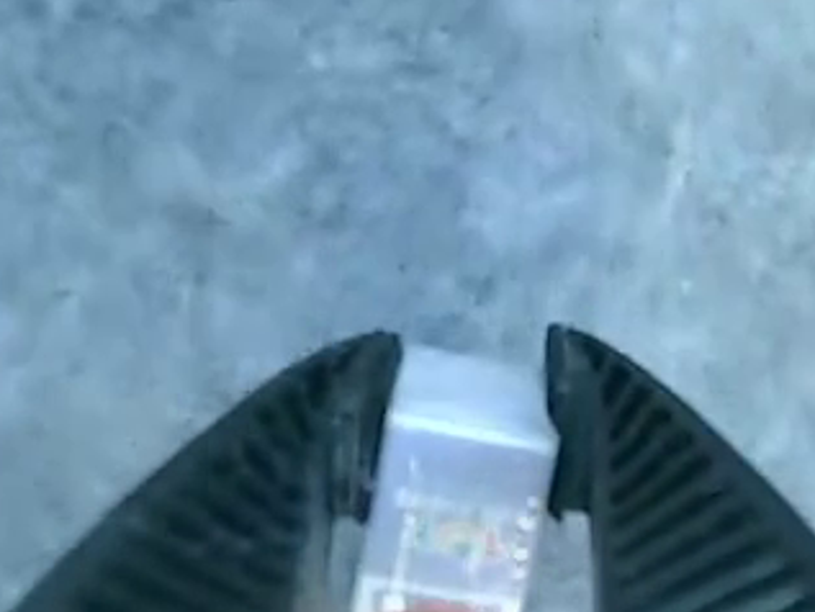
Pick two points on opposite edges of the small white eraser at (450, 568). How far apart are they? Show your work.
Actual span: about 1.7 cm
Edges: (363, 551), (527, 584)
Span in the image = sqrt((527 - 363)^2 + (584 - 551)^2) = 167 px
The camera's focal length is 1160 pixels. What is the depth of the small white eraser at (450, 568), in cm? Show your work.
Depth = focal length * actual span / span in the image = 1160 * 1.7 / 167 = 11.8 cm
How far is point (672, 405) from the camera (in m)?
0.12
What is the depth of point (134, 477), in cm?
15.2
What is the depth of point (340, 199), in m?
0.15
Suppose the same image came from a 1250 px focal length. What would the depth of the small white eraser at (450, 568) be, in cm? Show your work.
Depth = focal length * actual span / span in the image = 1250 * 1.7 / 167 = 12.7 cm
